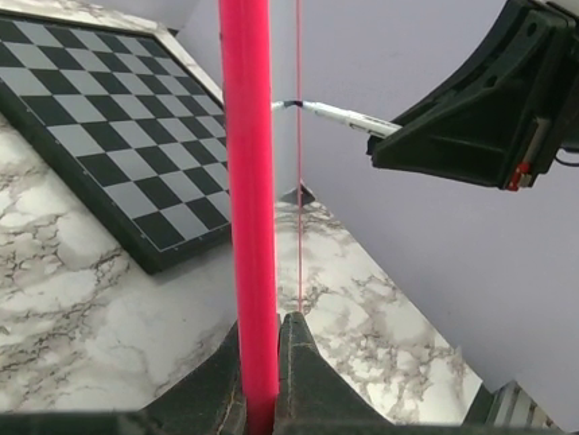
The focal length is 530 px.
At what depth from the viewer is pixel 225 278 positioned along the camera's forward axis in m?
0.48

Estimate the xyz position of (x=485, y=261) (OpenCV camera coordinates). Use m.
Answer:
(0.260, 0.059, 0.694)

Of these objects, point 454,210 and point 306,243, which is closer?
point 306,243

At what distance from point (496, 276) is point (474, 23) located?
1.059ft

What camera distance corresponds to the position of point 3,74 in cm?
45.1

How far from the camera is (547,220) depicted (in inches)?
25.76

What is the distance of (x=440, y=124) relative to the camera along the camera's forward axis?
1.046 feet

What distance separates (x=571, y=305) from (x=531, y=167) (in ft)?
1.36

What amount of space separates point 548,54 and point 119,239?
0.32 meters

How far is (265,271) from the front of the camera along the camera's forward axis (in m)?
0.09

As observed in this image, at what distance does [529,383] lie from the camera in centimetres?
68.3

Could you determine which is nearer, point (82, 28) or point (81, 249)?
point (81, 249)

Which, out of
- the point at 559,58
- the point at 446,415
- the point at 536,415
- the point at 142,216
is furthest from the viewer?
the point at 536,415

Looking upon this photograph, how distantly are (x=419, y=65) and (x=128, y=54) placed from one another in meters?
0.37

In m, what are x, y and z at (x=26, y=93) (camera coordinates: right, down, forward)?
(-0.221, -0.104, 0.451)

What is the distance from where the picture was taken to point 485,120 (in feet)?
1.03

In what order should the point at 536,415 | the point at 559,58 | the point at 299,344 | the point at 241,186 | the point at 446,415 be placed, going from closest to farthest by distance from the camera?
the point at 241,186
the point at 299,344
the point at 559,58
the point at 446,415
the point at 536,415

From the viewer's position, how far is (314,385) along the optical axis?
0.295 ft

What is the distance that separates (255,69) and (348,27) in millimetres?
719

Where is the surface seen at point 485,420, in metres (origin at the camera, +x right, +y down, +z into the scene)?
(0.228, 0.236, 0.592)

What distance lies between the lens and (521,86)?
299mm

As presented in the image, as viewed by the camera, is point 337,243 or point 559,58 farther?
point 337,243

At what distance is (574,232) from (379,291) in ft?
0.82
